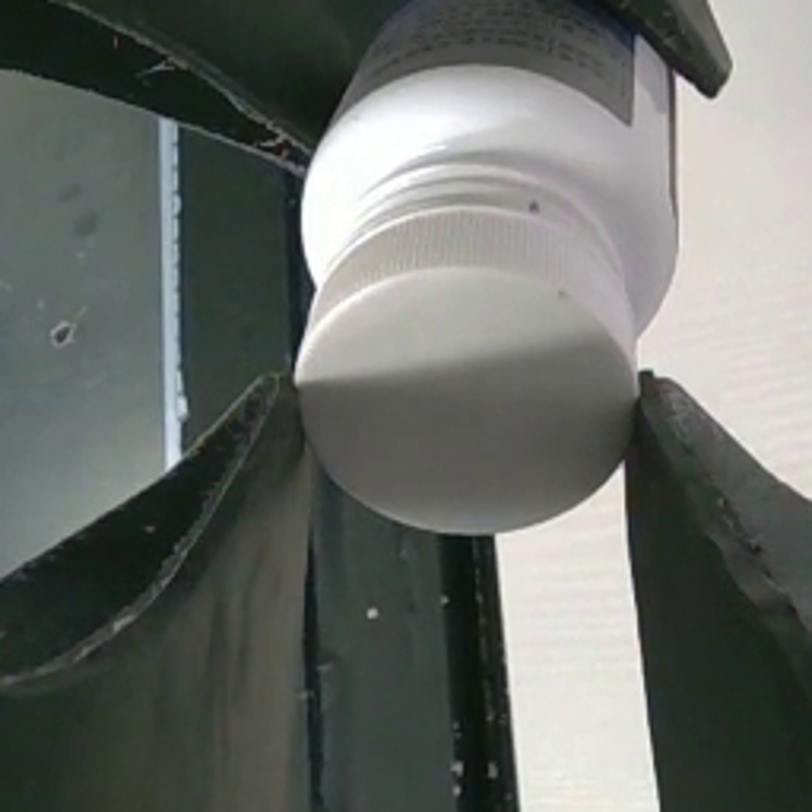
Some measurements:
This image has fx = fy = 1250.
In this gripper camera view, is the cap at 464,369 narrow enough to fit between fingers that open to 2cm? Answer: Nope
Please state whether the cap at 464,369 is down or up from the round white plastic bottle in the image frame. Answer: Down
